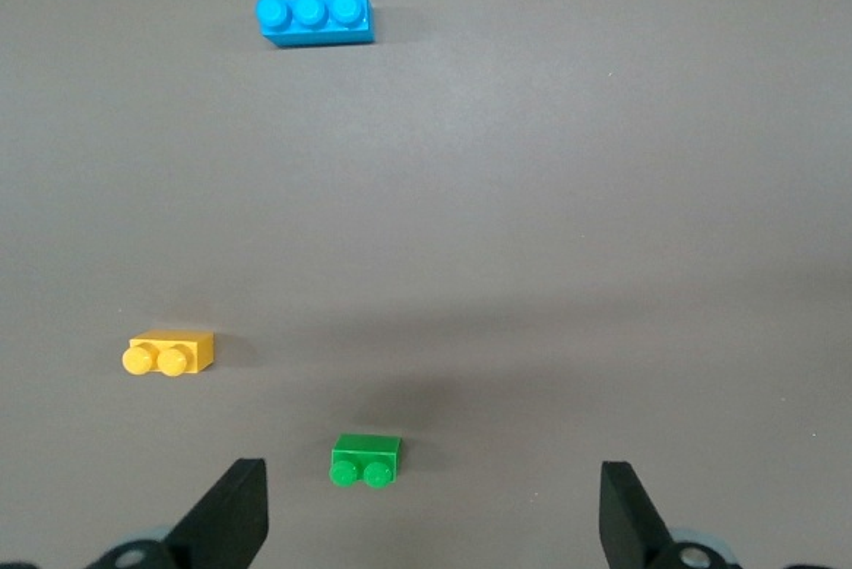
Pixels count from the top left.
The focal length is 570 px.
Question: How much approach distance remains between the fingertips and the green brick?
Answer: 365 mm.

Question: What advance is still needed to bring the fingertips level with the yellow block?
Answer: 346 mm.

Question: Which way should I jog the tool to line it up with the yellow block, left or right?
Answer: Left.

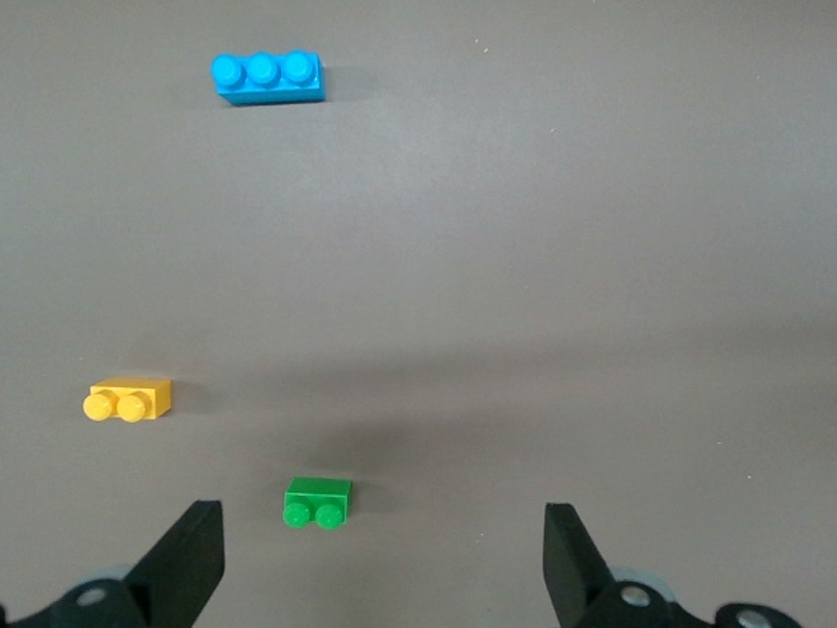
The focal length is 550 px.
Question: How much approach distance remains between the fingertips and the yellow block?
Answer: 347 mm.

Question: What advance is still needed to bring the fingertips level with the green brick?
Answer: 365 mm.

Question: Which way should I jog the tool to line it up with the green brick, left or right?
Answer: Left.

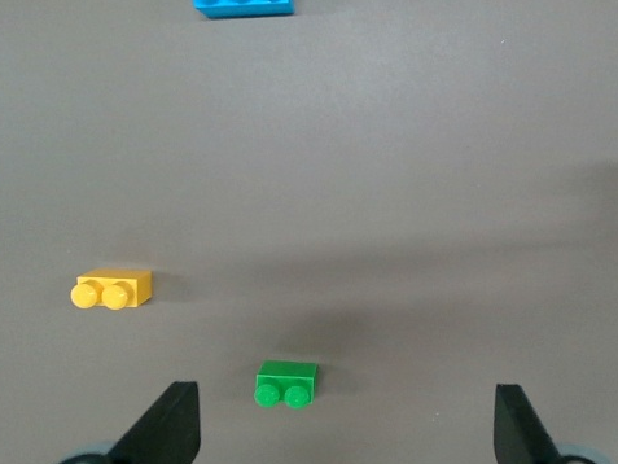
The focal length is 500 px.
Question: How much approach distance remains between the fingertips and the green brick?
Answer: 366 mm.

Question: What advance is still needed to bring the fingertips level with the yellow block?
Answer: 346 mm.

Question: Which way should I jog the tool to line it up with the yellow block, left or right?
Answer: Left.

